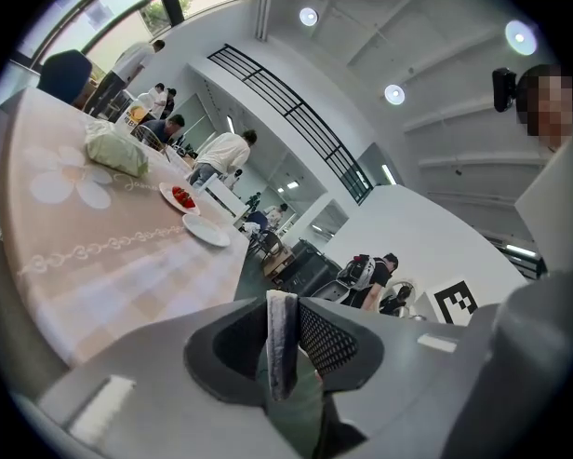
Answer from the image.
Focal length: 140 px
**Question:** From the viewpoint of this shot, is point (286, 101) under 2 meters away?
**Answer:** no

**Question:** For this image, determine the depth of point (357, 221).
**Answer:** roughly 3.4 meters

**Question:** Report the point-to-point distance between point (180, 186) and point (357, 221).
**Answer:** roughly 3.7 meters

